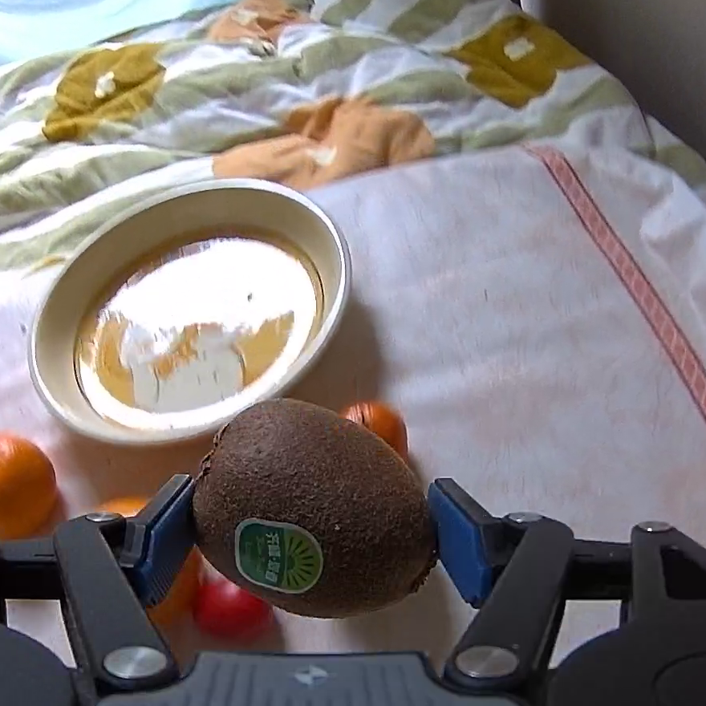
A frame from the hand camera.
Name the wider object in real life: the kiwi or the sticker. Return JSON. -> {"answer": "kiwi"}
What camera-frame translation would place the kiwi seen at (310, 514) exactly where the sticker seen at (275, 554) is (left/right, up/down, forward/back)? [cm] Count right and up and forward as positive. Return JSON. -> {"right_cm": -1, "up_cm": -1, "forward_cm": 0}
